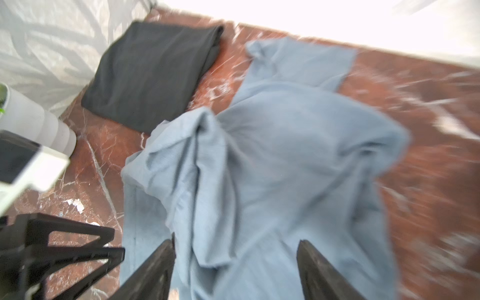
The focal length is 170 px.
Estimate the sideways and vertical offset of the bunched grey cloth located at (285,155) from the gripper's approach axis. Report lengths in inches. The sideways and vertical offset from the gripper's axis to the bunched grey cloth located at (285,155) is 3.1 inches right and 1.3 inches down.
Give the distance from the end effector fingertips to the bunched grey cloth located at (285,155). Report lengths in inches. It measures 7.1 inches.
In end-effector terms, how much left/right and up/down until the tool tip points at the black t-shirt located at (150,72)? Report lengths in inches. Move 6.5 inches left and 2.6 inches up to align with the black t-shirt.
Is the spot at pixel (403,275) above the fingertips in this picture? No.
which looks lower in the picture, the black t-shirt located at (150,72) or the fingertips The fingertips are lower in the picture.
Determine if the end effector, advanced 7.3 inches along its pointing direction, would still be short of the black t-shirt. Yes.
